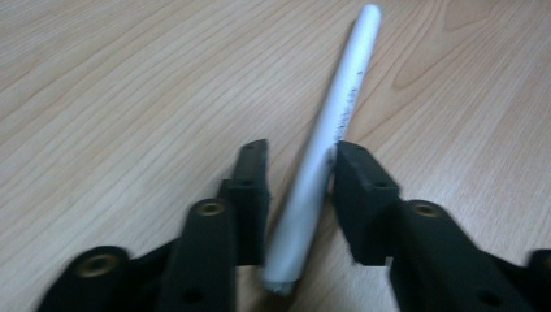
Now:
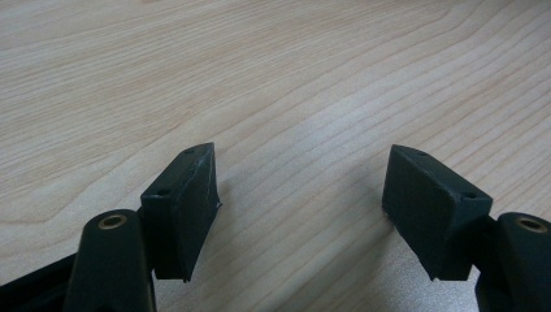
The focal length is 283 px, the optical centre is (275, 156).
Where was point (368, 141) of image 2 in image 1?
[202, 51]
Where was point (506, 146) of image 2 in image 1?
[310, 34]
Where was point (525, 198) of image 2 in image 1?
[323, 65]
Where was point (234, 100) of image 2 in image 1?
[81, 44]
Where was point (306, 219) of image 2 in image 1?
[153, 116]
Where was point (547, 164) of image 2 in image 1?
[338, 40]
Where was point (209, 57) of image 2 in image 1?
[51, 13]
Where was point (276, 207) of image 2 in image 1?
[127, 114]
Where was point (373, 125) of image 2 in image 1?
[206, 39]
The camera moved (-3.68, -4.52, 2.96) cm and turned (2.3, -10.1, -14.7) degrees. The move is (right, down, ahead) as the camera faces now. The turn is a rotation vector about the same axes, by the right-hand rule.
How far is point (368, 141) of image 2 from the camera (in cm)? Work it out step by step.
Match in image 1: (202, 51)
Lens distortion: small
With the camera's turn undone = (202, 51) rotated by (-2.3, 10.1, 14.7) degrees = (280, 57)
Disparity in x = 280 − 368 = -88 px
Pixels from centre = 280 − 275 = 5 px
Depth = (focal length × move right − pixels from centre × move ahead) ÷ disparity = (283 × (-3.68) − 5 × 2.96) ÷ (-88) = (-1041.44 − 14.8) ÷ (-88) = -1056.24 ÷ (-88) = 12.0 cm
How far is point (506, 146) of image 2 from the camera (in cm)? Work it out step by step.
Match in image 1: (310, 34)
Lens distortion: small
With the camera's turn undone = (310, 34) rotated by (-2.3, 10.1, 14.7) degrees = (391, 61)
Disparity in x = 391 − 506 = -115 px
Pixels from centre = 391 − 275 = 116 px
Depth = (focal length × move right − pixels from centre × move ahead) ÷ disparity = (283 × (-3.68) − 116 × 2.96) ÷ (-115) = (-1041.44 − 343.36) ÷ (-115) = -1384.8 ÷ (-115) = 12.0 cm
